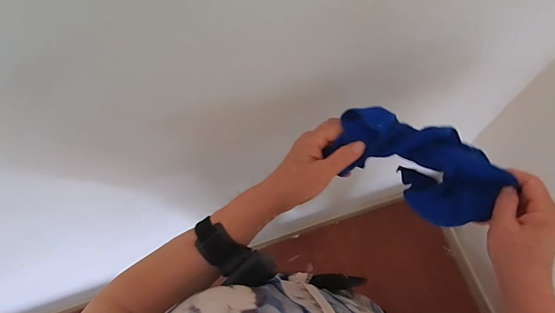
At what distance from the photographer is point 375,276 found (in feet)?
3.923

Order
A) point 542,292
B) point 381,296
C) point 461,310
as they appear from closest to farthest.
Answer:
point 542,292
point 461,310
point 381,296

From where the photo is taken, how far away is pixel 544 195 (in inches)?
13.14

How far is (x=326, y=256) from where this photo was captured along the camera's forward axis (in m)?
1.246

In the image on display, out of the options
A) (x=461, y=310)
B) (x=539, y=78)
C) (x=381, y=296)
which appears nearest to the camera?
(x=539, y=78)

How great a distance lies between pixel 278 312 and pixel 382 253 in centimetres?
105.0

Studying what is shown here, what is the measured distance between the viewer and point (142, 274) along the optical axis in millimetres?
347

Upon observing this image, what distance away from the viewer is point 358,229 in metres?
1.269

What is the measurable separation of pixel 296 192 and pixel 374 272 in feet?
3.236

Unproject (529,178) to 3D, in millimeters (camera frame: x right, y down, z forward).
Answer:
(267, 23, 348)

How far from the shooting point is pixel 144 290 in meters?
0.335

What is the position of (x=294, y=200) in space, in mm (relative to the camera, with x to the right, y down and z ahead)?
(18, 48, 362)

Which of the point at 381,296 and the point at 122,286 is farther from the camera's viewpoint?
the point at 381,296

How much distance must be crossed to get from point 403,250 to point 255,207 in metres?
1.008

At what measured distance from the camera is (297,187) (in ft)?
1.172

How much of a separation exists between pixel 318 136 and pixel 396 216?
0.995 metres

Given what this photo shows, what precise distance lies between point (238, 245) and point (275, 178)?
0.281 ft

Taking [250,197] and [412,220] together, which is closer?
[250,197]

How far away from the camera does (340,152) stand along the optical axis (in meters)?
0.359

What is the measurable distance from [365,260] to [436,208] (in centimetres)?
92.7

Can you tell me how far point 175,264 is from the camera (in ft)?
1.132

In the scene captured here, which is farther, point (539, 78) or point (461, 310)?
point (461, 310)

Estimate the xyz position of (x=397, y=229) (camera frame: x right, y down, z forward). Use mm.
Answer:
(449, 274, 1230)
